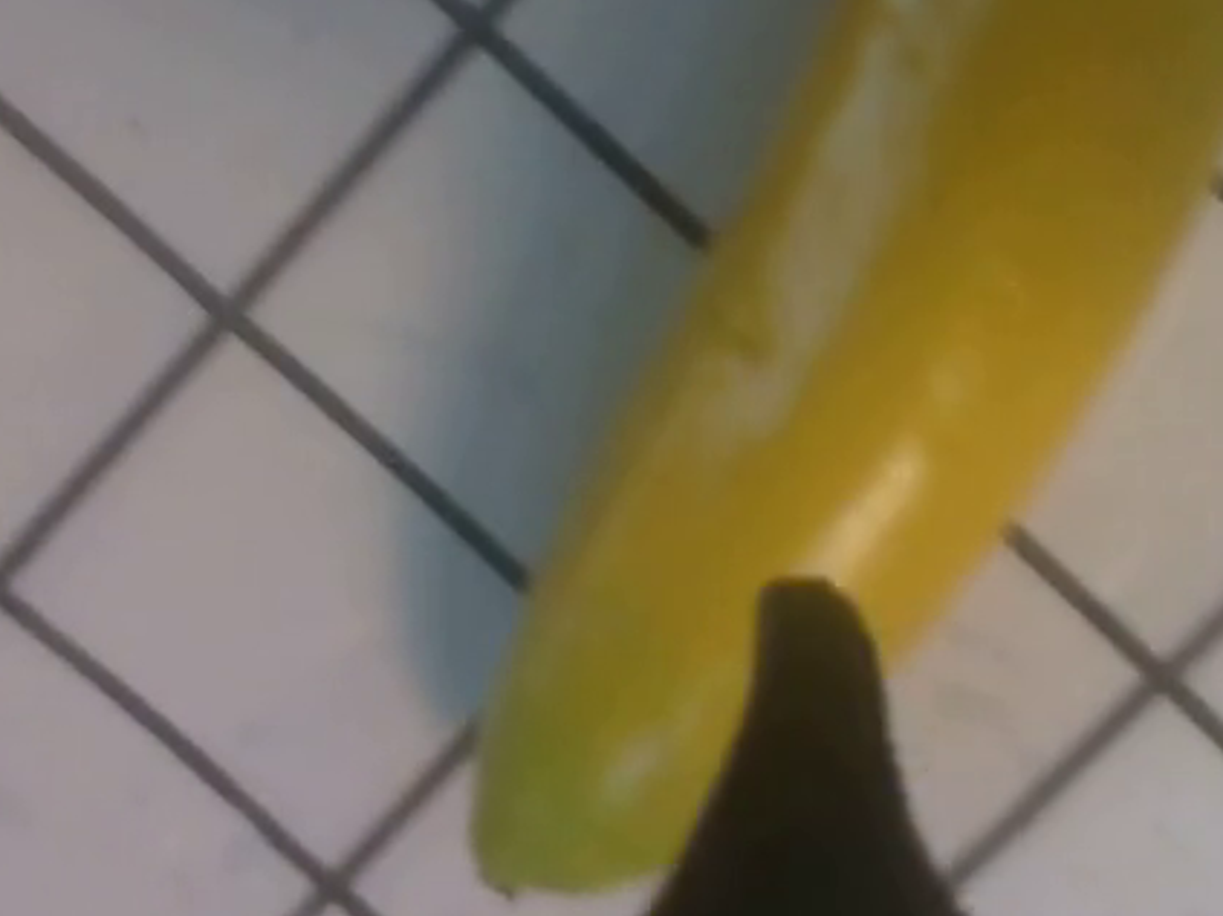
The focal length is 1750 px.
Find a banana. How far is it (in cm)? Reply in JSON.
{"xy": [955, 238], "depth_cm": 16.4}
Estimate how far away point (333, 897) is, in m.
0.20
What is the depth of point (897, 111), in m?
0.16
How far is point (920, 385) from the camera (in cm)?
16.6
